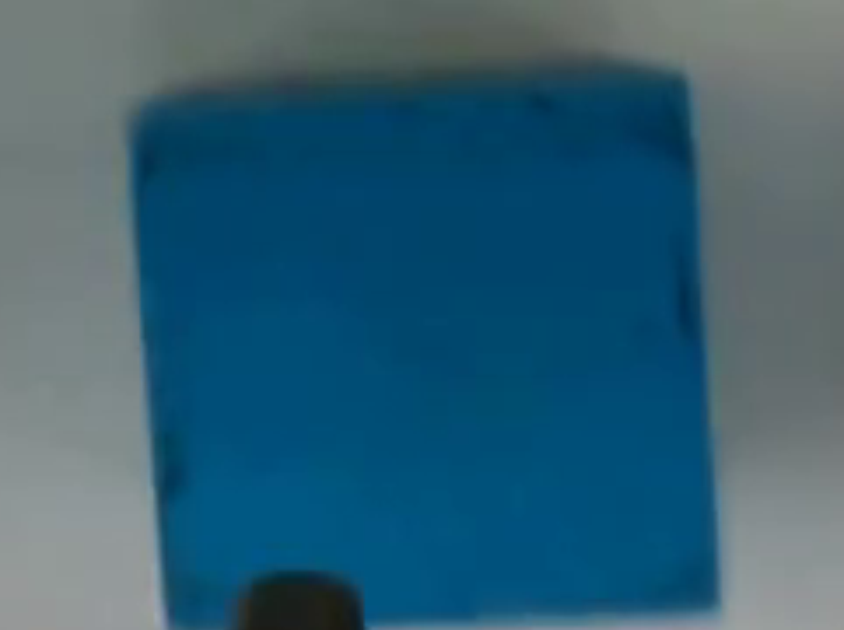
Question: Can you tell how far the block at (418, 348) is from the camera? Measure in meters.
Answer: Close to 0.20m.

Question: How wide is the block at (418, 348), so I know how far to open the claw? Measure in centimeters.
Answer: I'd put it at 5cm.

